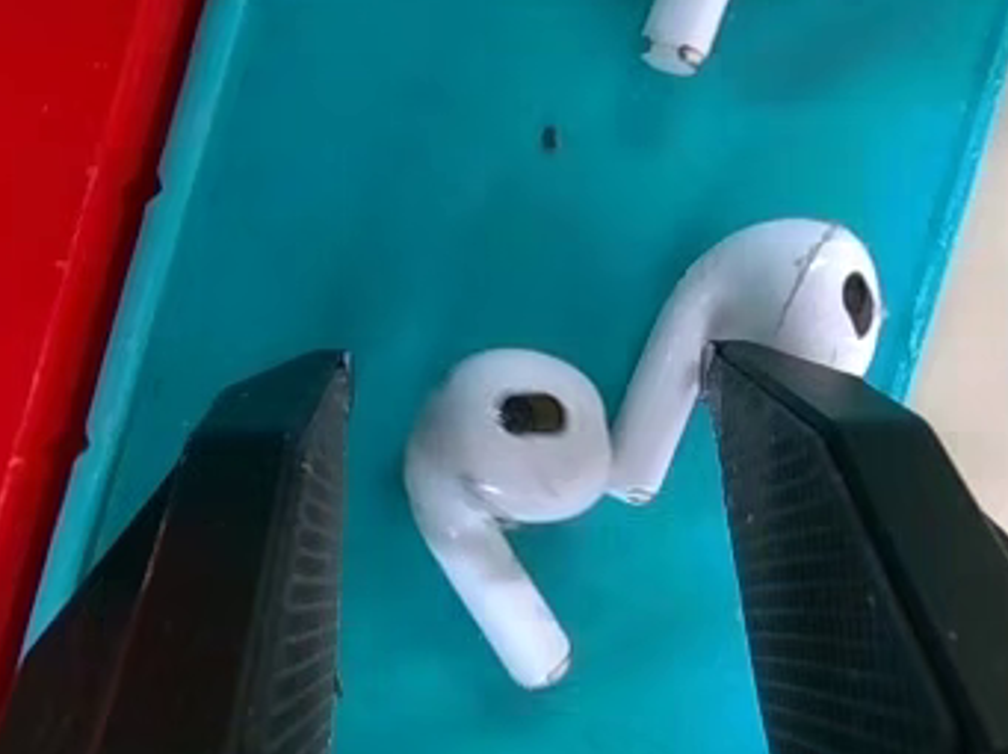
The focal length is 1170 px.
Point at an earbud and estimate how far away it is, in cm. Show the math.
Pixel: (506, 450)
Opposite edges: (474, 619), (530, 353)
Size in pixels = √((530 − 474)² + (619 − 353)²) = 272 px
Real size ≈ 2.6 cm
Distance from the camera = focal length × real size ÷ size in pixels = 1170 × 2.6 ÷ 272 = 11.2 cm
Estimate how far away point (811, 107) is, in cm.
11.9
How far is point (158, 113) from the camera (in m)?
0.098
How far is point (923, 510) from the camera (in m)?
0.070
